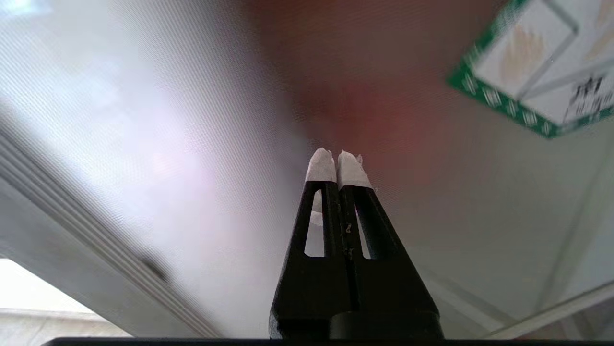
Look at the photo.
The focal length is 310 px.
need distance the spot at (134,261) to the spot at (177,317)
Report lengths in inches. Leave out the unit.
5.5
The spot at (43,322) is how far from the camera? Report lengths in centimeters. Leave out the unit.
177.3
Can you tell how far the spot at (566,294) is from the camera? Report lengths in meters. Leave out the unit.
0.568
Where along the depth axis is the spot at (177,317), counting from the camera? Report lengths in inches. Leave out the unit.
19.7
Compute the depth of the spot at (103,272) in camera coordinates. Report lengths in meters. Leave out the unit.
0.411
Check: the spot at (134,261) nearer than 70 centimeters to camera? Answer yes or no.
Yes
